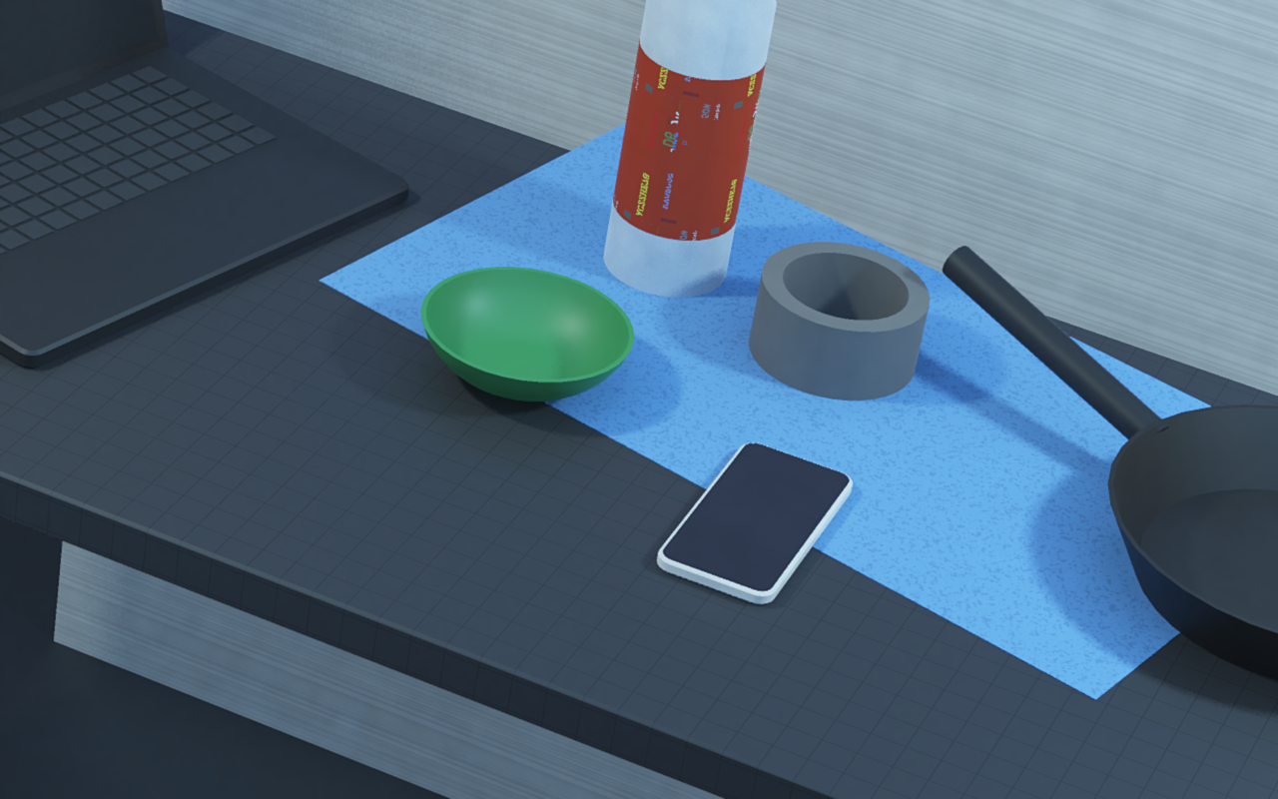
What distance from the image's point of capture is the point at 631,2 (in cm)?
295.6

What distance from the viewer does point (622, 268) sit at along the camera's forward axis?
2.47 m

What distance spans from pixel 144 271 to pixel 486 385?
0.734 ft

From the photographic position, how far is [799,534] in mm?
2259

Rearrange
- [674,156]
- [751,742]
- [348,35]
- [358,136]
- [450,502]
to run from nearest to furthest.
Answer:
1. [751,742]
2. [450,502]
3. [674,156]
4. [358,136]
5. [348,35]

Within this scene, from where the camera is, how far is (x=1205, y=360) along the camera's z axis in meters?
2.90

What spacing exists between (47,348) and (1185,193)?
905 millimetres

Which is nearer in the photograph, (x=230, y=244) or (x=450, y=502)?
(x=450, y=502)

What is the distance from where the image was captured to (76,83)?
2.56m

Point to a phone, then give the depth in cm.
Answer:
[755, 523], 226.2 cm

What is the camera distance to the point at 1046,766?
6.978ft

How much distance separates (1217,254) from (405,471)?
80.6cm

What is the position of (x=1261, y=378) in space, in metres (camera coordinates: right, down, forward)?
(0.440, -0.015, 2.886)

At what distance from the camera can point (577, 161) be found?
259.5 cm

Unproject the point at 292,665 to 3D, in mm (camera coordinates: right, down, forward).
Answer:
(-286, 220, 3372)

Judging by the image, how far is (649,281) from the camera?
246.6 cm

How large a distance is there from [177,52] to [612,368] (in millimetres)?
449

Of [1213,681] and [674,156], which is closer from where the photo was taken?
[1213,681]
